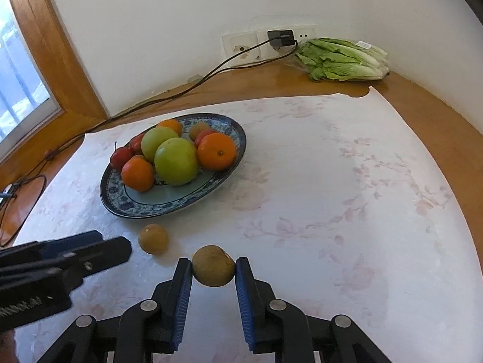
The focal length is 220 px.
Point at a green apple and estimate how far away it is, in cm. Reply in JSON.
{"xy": [176, 161], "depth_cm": 18.9}
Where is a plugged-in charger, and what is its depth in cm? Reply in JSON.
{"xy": [283, 37], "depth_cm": 36.2}
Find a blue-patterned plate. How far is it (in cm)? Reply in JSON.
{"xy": [123, 201], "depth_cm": 22.0}
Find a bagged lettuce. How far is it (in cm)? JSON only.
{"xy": [338, 60], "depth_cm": 29.7}
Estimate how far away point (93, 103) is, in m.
0.43
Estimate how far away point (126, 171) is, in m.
0.21
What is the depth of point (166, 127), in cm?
24.8
